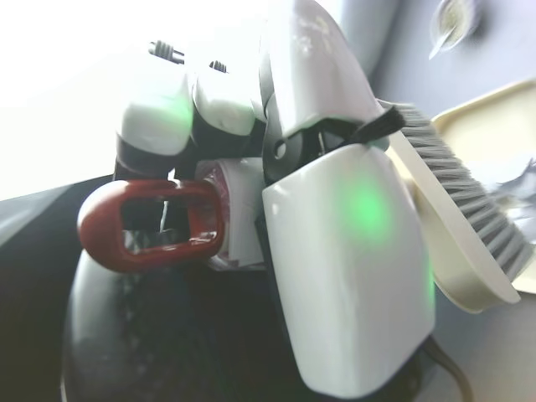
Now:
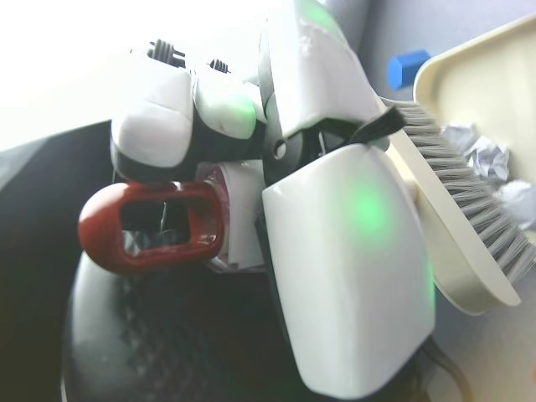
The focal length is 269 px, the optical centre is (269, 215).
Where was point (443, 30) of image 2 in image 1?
[430, 105]
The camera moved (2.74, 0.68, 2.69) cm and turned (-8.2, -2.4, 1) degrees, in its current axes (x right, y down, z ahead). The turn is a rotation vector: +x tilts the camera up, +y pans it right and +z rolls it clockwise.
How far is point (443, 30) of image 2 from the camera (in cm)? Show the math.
In image 1: (430, 105)
Lens distortion: too large to triangulate
Depth by eye ≈ 23.7 cm
